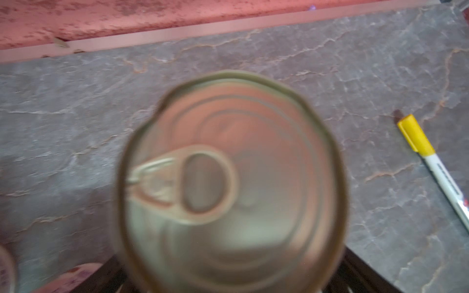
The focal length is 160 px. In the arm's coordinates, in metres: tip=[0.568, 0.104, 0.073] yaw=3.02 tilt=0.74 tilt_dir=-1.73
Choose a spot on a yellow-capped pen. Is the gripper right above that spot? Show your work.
Yellow-capped pen: pixel (409, 126)
Where the gripper would land: (230, 221)
Gap right in the picture ≈ 0.188 m
Gap up in the picture ≈ 0.087 m
Picture right, in the arm's axes = (cos(yaw), sin(yaw)) = (cos(3.02), sin(3.02)) = (-0.993, 0.121)
Picture up, in the arm's axes = (-sin(yaw), cos(yaw)) = (-0.121, -0.993)
Move = gap right × picture right + gap up × picture up = 0.188 × (-0.993, 0.121) + 0.087 × (-0.121, -0.993) = (-0.197, -0.064) m
Goal = tip + move = (0.568, 0.104) + (-0.197, -0.064) = (0.371, 0.040) m
Length of the move = √((-0.197)² + (-0.064)²) = 0.207 m
Lined up (within 0.02 m)? 0.207 ≥ 0.02, so no
